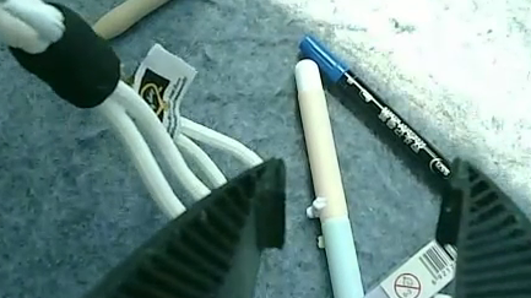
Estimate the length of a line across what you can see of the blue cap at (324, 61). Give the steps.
Real size ≈ 2.4 cm
Edges: (301, 42), (341, 75)
Apparent size = √((341 - 301)² + (75 - 42)²) = 52 px
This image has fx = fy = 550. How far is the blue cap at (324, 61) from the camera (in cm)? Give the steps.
Depth = focal length × real size / apparent size = 550 × 2.4 / 52 = 25.4 cm
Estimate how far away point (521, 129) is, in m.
0.251
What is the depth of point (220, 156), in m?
0.237
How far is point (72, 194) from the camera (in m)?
0.229
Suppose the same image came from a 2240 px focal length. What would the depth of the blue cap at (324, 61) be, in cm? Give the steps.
Depth = focal length × real size / apparent size = 2240 × 2.4 / 52 = 103.4 cm
